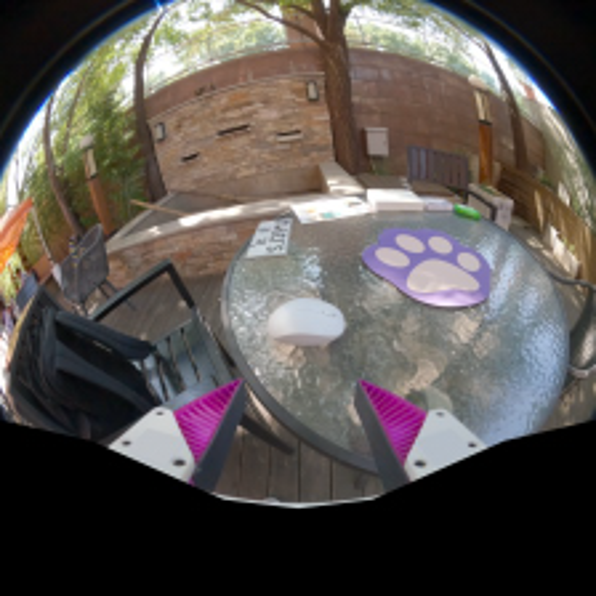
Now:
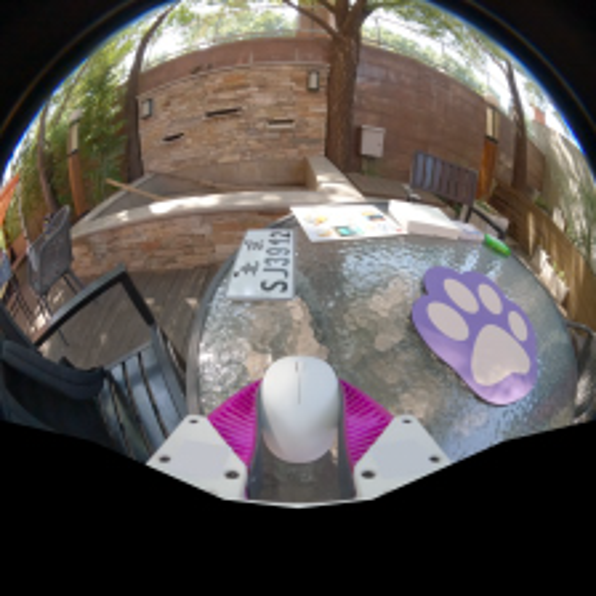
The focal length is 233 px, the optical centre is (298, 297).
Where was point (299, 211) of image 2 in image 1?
[297, 206]
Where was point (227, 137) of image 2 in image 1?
[241, 152]
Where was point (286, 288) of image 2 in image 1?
[282, 248]
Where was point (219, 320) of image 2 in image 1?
[241, 268]
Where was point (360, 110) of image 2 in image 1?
[361, 113]
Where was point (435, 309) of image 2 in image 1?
[382, 252]
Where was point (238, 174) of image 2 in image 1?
[256, 186]
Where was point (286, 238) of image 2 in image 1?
[285, 223]
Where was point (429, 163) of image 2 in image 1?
[422, 155]
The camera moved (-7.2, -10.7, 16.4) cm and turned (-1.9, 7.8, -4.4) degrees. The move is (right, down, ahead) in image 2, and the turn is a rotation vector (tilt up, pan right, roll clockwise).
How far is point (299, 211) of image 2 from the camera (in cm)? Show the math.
Match in image 1: (297, 206)
Lens distortion: small
Corrected for the turn = (297, 206) rotated by (1.9, -7.8, 4.4) degrees = (272, 195)
Disparity in x = 272 - 299 = -27 px
Pixels from centre = 272 - 298 = -26 px
Depth = (focal length * move right - pixels from centre * move ahead) / disparity = (233 * (-7.2) - (-26) * 16.4) / (-27) = (-1677.6 - (-426.4)) / (-27) = -1251.2 / (-27) = 46.3 cm
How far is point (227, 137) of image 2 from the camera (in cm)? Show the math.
Match in image 1: (241, 152)
Lens distortion: too large to triangulate
Depth by eye: about 234.7 cm
